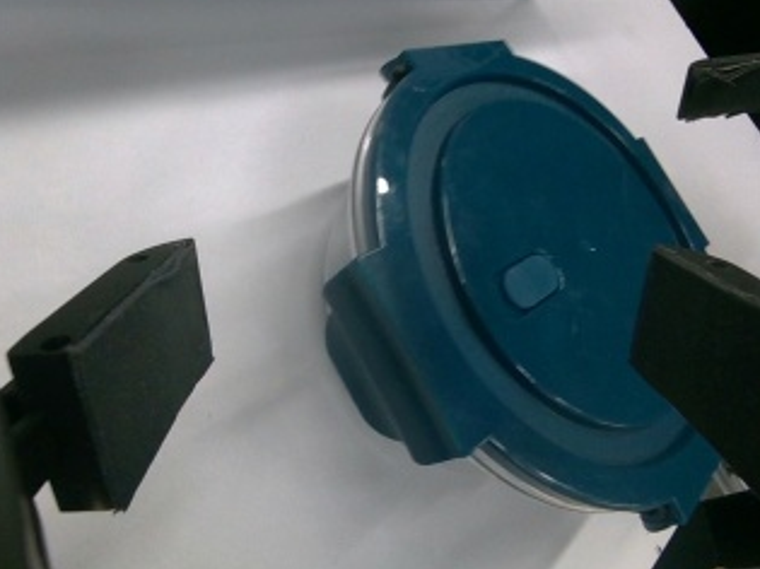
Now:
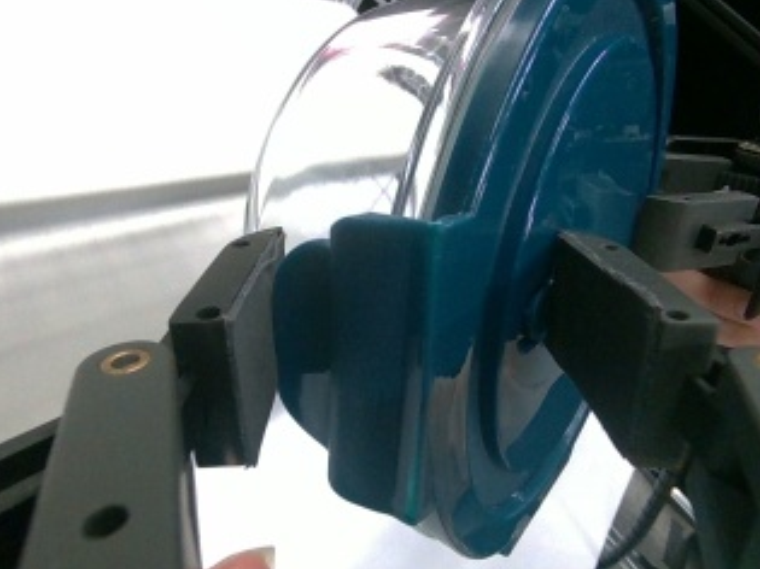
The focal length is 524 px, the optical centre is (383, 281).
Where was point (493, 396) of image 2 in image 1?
moved
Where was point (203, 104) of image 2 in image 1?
out of view
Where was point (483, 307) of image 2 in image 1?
moved
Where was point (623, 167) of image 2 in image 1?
moved
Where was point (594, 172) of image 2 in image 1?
moved
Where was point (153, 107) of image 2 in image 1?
out of view
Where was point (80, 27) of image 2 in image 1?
out of view
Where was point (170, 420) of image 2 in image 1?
on the gripper
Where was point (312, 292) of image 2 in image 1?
moved
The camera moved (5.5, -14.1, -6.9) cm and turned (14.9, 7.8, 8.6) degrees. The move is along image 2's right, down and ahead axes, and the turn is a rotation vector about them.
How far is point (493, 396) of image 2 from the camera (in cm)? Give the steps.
In image 1: it moved, so can't triangulate
Depth ≈ 11.0 cm
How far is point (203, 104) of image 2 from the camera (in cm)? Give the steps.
In image 1: out of view, so can't triangulate
Depth ≈ 53.5 cm
